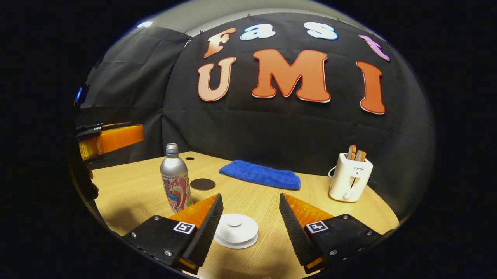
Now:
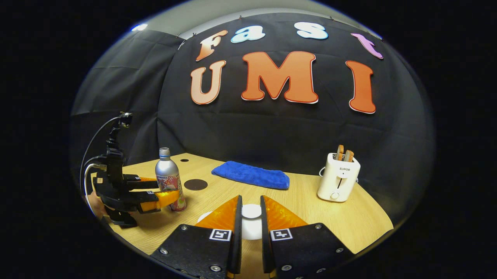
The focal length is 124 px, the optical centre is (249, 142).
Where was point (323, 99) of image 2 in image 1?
[335, 98]
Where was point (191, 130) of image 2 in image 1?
[197, 127]
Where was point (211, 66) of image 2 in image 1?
[220, 63]
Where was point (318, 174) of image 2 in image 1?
[327, 175]
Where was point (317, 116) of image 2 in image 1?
[328, 116]
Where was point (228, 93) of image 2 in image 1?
[238, 90]
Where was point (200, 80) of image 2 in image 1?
[208, 77]
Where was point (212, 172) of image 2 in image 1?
[220, 171]
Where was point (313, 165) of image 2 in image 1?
[323, 165]
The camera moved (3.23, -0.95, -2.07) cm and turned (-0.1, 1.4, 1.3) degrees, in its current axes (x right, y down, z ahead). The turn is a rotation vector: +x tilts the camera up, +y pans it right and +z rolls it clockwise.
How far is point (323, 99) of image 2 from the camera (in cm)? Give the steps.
In image 1: (335, 98)
Lens distortion: too large to triangulate
Estimated depth ≈ 42.1 cm
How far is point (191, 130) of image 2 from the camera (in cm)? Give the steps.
In image 1: (197, 127)
Lens distortion: too large to triangulate
Estimated depth ≈ 77.4 cm
